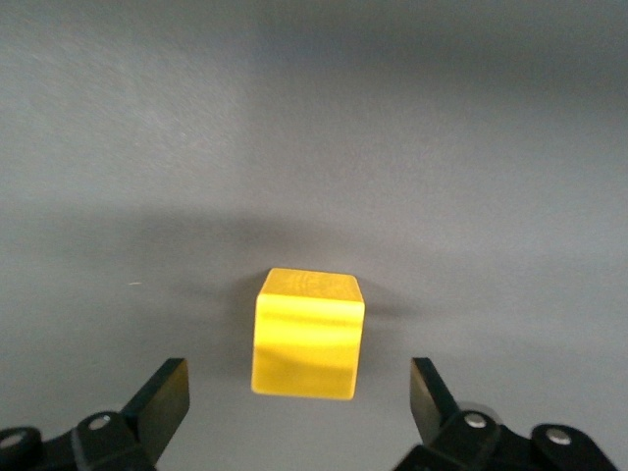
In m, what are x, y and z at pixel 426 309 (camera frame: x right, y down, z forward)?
(0.065, 0.043, 0.224)

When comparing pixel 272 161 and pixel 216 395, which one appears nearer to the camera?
pixel 272 161

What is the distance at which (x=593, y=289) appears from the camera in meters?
0.223

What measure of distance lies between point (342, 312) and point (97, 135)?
0.532 ft

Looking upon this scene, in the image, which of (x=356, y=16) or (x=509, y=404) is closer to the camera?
(x=356, y=16)

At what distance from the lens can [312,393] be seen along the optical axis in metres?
0.178

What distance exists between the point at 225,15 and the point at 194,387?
21.1 cm

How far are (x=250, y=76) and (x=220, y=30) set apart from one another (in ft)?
0.090

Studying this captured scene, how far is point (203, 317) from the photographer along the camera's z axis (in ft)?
0.731

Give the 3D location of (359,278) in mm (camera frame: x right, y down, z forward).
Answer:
(25, 24, 220)

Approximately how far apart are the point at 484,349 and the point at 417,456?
16.5 cm

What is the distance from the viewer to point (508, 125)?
207 millimetres

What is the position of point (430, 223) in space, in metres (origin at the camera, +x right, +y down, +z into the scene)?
(0.064, -0.008, 0.215)

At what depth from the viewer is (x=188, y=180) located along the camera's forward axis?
8.25 inches

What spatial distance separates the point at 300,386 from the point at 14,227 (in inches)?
7.23

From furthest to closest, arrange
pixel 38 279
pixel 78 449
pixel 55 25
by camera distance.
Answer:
pixel 38 279 > pixel 55 25 > pixel 78 449

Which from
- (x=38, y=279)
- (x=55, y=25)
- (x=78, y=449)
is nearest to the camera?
(x=78, y=449)

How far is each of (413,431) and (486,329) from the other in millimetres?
79

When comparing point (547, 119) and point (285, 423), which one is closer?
point (547, 119)

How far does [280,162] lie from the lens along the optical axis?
8.21 inches

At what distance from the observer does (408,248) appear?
21.8 cm

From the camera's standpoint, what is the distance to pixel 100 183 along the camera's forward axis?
209 mm

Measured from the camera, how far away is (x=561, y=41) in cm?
20.0
